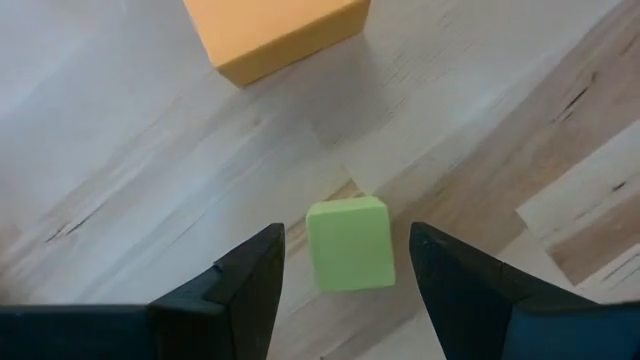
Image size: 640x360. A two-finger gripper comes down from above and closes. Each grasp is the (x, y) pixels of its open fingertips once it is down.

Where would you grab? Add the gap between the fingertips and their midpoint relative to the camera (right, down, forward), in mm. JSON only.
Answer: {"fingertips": [[288, 240], [409, 226]], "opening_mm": 52, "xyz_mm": [11, 22, 138]}

